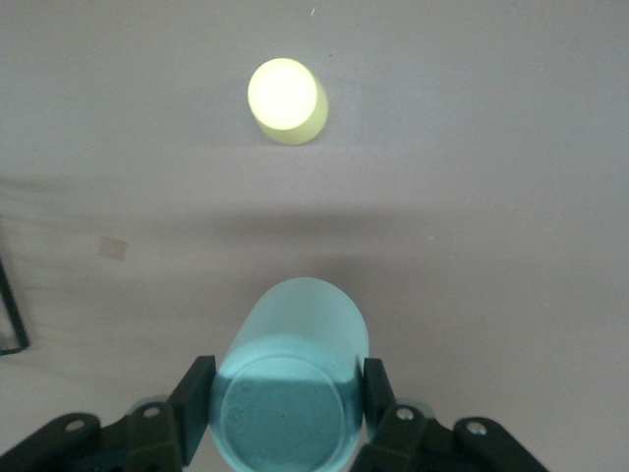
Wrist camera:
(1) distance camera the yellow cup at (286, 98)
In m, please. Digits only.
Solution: 0.307
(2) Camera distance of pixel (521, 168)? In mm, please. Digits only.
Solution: 395
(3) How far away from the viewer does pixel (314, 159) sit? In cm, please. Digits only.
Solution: 39.8
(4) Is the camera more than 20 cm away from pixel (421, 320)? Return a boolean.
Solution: true
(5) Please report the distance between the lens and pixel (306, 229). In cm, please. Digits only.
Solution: 41.4
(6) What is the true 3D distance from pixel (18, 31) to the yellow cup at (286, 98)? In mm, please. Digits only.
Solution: 300
